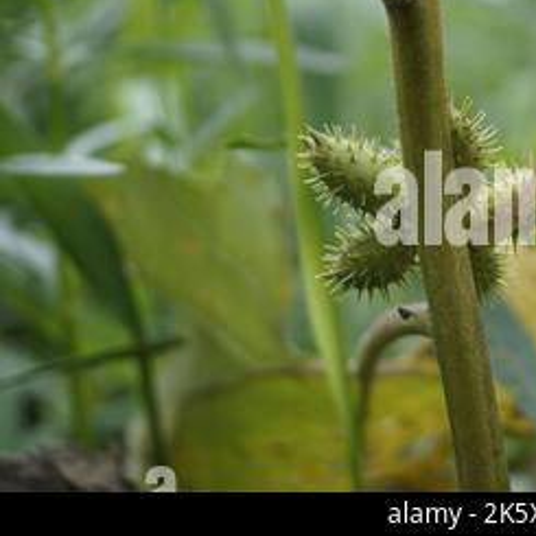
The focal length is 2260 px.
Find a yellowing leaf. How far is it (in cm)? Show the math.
Pixel: (311, 436)
Endpoints: (173, 438), (447, 432)
Span in pixels = sqrt((447 - 173)**2 + (438 - 432)**2) = 274 px
Real span ~ 7.1 cm
Distance from the camera = focal length * real span / span in pixels = 2260 * 7.1 / 274 = 58.6 cm
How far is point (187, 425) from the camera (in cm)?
59.6
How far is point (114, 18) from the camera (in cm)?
78.5
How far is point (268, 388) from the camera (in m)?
0.578
